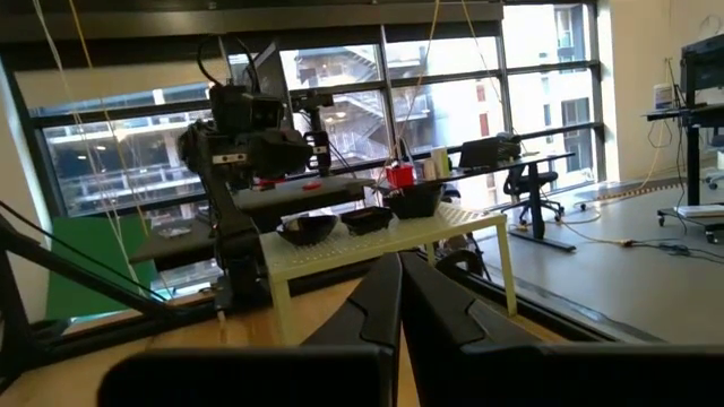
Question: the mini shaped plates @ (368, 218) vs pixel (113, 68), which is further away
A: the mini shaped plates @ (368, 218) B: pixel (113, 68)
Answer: B

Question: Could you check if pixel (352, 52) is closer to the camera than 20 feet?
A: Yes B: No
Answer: A

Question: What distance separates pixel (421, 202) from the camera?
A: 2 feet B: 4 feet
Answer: A

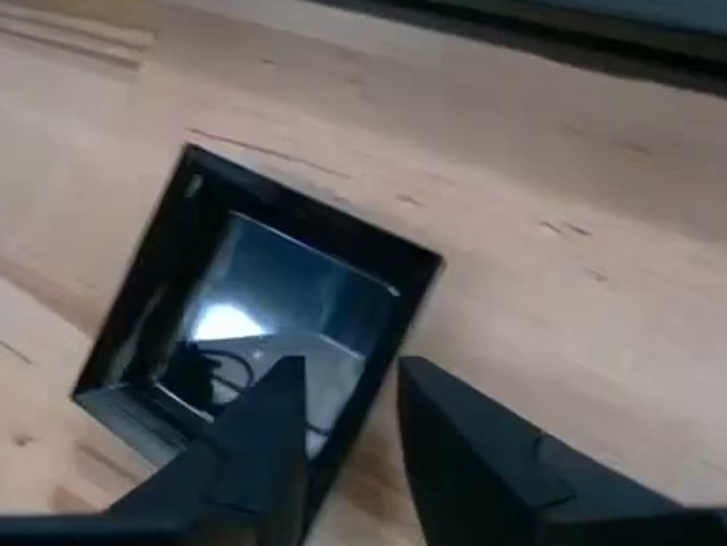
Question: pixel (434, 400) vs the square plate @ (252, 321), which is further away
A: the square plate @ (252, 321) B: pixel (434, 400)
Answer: A

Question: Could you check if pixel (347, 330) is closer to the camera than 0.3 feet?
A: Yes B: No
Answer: B

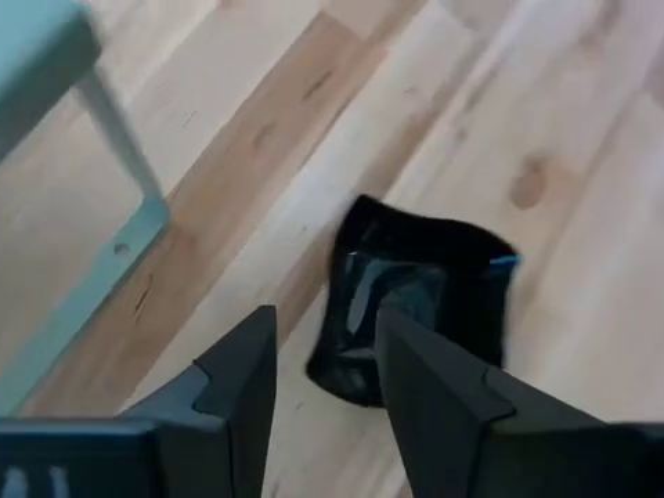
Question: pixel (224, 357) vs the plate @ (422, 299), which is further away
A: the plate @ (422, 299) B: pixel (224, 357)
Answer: A

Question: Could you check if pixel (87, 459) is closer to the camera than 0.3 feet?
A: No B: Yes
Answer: B

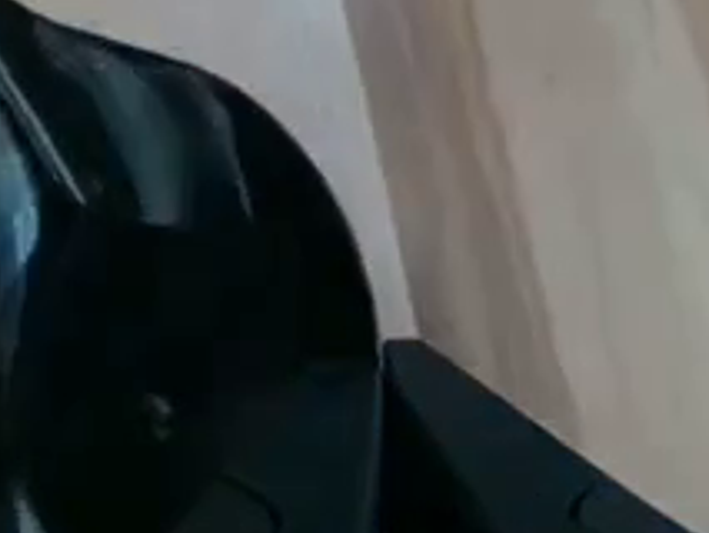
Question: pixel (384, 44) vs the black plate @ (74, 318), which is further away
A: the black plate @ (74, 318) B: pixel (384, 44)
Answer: B

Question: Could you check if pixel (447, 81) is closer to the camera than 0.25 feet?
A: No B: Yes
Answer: A

